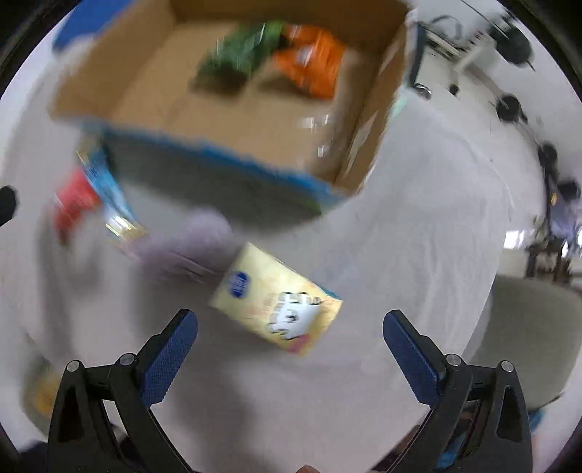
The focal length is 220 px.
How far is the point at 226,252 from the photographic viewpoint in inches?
7.71

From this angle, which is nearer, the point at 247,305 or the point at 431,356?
the point at 431,356

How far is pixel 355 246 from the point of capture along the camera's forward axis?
204 millimetres

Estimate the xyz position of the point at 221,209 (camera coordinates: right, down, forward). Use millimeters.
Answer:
(-65, -33, 195)

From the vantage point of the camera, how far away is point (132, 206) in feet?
0.618

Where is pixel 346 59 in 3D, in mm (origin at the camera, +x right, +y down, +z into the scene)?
(65, -227, 195)

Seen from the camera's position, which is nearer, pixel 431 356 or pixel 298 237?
pixel 431 356

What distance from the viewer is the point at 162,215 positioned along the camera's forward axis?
19.1 centimetres

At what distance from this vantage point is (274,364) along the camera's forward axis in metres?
0.200

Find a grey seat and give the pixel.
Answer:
[527,328]

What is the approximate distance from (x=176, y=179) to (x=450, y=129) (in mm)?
338

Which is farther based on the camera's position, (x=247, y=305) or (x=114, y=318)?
(x=114, y=318)

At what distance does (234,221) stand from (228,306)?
0.268ft

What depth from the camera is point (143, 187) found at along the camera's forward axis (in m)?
0.189

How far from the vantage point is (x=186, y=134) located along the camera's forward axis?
190 mm

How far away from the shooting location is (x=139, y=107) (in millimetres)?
184

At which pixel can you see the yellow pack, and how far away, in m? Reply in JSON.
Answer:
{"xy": [280, 302], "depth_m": 0.148}

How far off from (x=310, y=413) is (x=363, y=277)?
16.9 centimetres

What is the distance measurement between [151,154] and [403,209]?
27.3 centimetres
